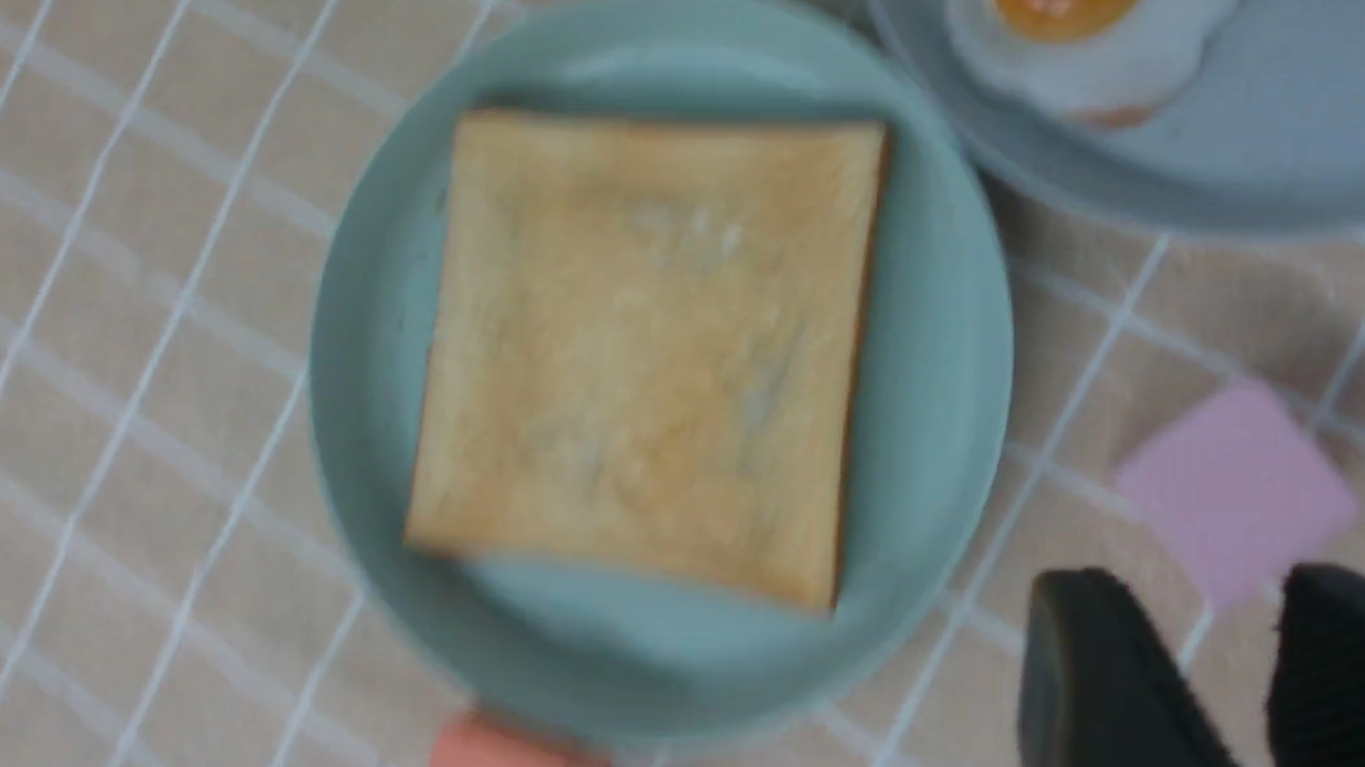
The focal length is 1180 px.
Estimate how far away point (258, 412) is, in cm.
35.1
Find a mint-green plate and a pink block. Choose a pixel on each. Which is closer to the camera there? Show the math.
Mint-green plate: pixel (619, 658), depth ≈ 31.1 cm
Pink block: pixel (1232, 482), depth ≈ 24.5 cm
Comparison: 24.5 < 31.1
Closer: pink block
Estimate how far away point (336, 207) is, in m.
0.349
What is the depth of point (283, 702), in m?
0.340
